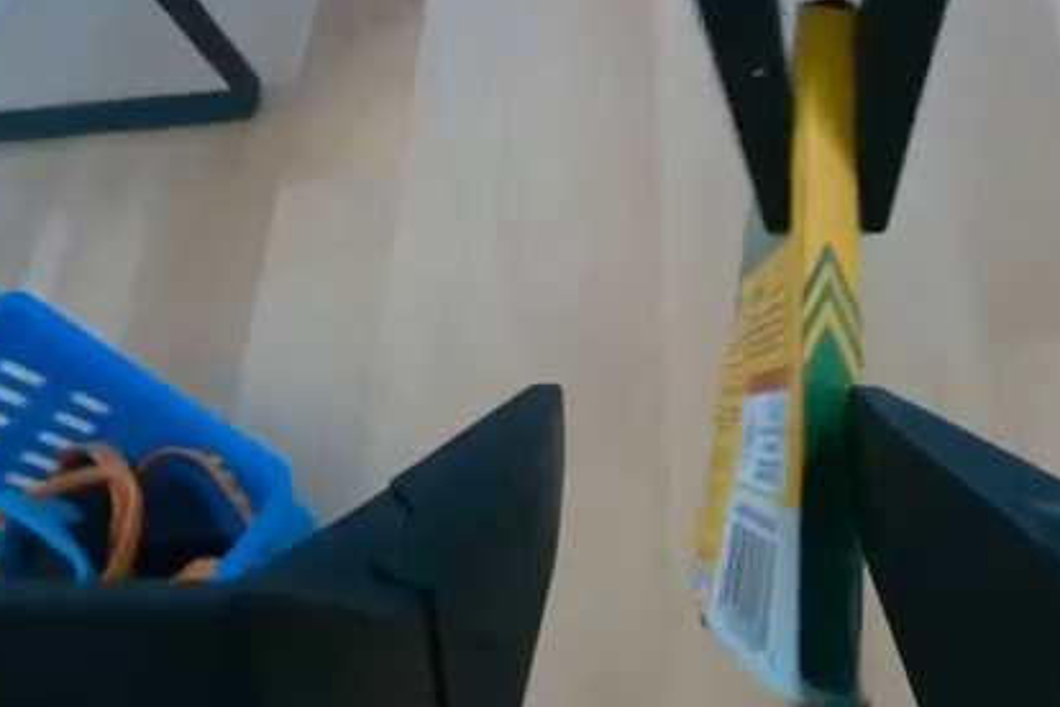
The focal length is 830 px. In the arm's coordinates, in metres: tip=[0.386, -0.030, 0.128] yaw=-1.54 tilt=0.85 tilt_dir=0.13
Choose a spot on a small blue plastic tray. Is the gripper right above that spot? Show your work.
Small blue plastic tray: at (32, 390)
Spot straight below the gripper: (710, 481)
Error right in the picture: about -0.200 m
Error up in the picture: about 0.051 m
Picture right, in the arm's axes = (cos(yaw), sin(yaw)) = (cos(-1.54), sin(-1.54)) = (0.031, -1.000)
Picture up, in the arm's axes = (-sin(yaw), cos(yaw)) = (1.000, 0.031)
Move = error right * picture right + error up * picture up = -0.200 * (0.031, -1.000) + 0.051 * (1.000, 0.031) = (0.045, 0.202) m
New position = tip + move = (0.386, -0.030) + (0.045, 0.202) = (0.431, 0.172) m
Distance to move = sqrt(0.045^2 + 0.202^2) = 0.207 m
Lined up (within 0.02 m)? 0.207 >= 0.02, so no
